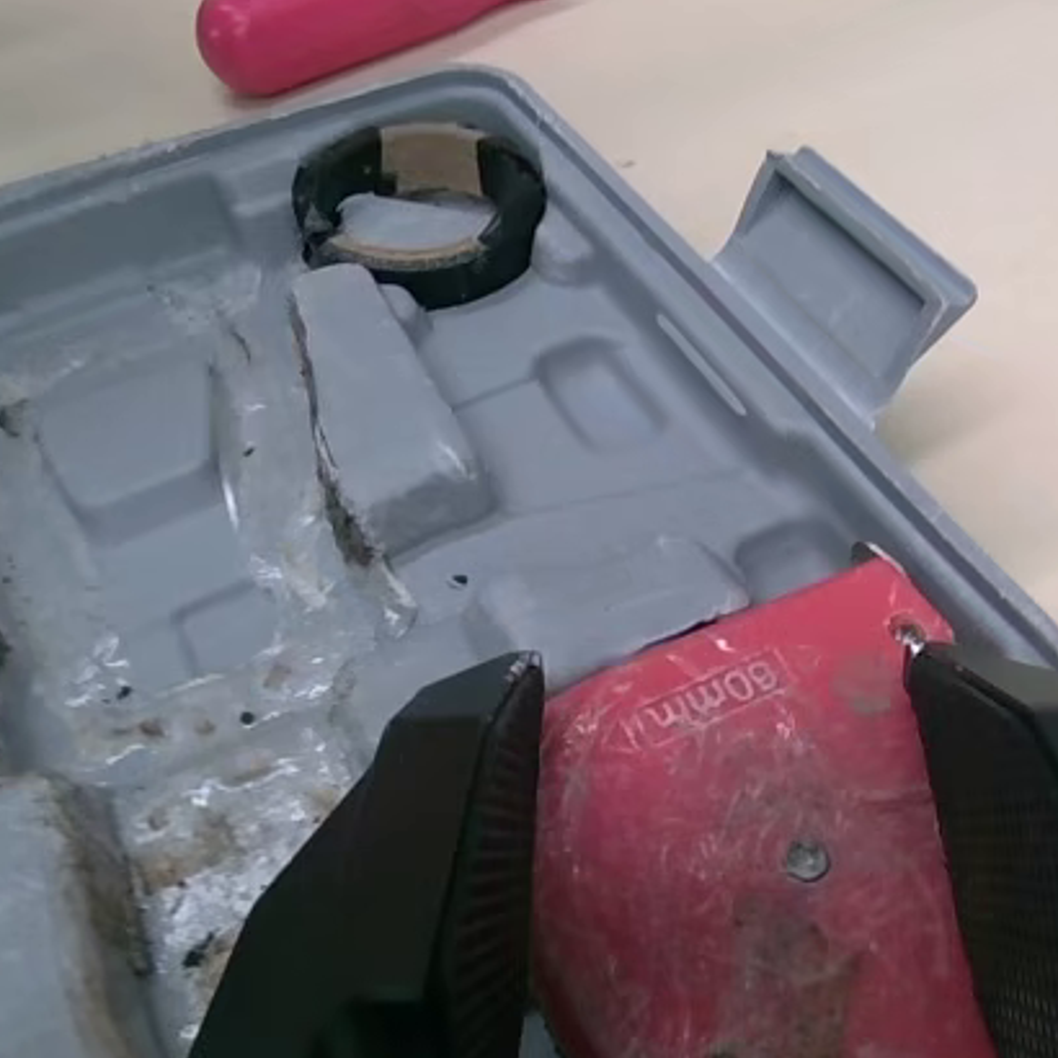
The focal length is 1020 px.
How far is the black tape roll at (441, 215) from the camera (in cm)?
18.5
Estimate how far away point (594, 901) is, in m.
0.10
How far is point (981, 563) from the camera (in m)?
0.12
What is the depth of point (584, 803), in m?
0.10
